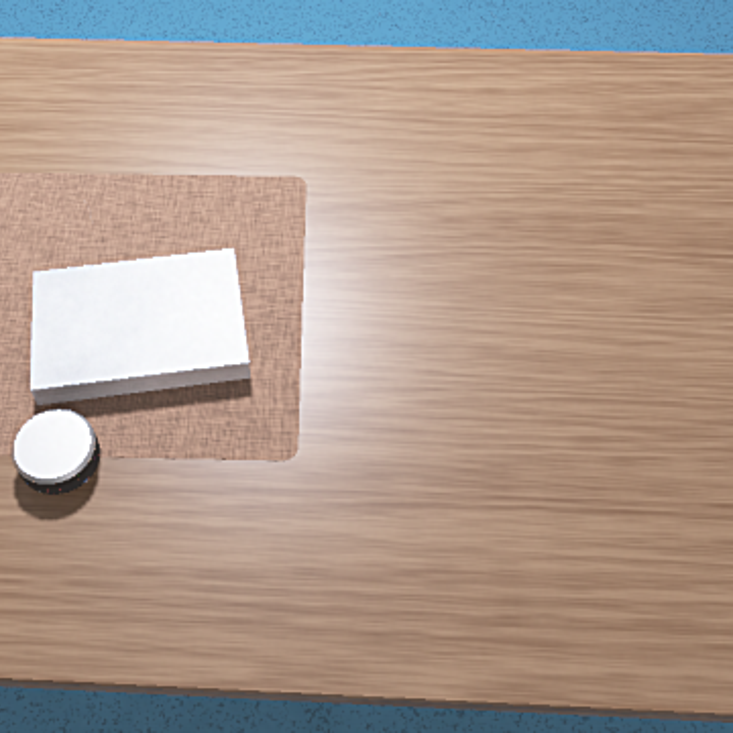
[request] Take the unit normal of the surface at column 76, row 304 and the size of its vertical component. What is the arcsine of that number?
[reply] 90°
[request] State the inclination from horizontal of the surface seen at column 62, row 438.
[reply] 0°
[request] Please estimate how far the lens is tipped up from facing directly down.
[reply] 33°
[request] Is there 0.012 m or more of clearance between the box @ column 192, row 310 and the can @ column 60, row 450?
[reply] yes
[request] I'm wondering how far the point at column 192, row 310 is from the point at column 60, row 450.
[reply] 0.214 m
